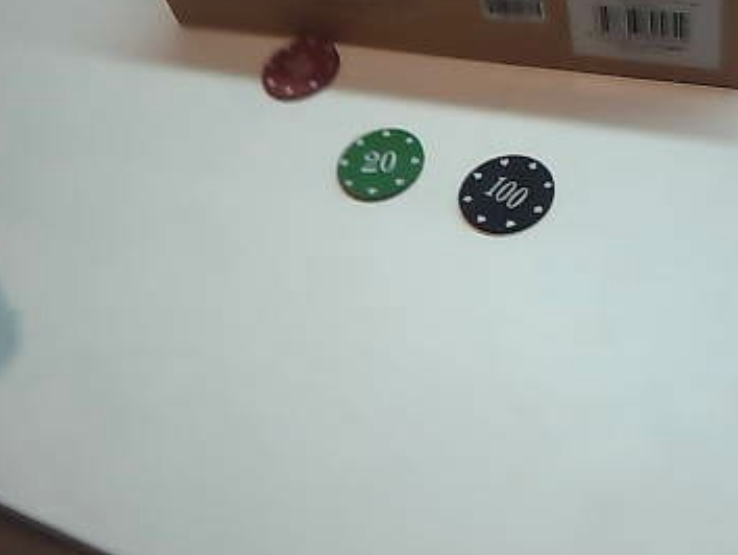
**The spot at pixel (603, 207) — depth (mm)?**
357 millimetres

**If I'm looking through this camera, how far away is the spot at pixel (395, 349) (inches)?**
13.8 inches

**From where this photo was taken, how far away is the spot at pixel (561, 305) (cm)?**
33.9 centimetres

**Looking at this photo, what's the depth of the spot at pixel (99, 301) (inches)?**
16.1 inches

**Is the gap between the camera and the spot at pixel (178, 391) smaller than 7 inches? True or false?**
false

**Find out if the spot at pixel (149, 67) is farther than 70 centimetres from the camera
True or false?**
false

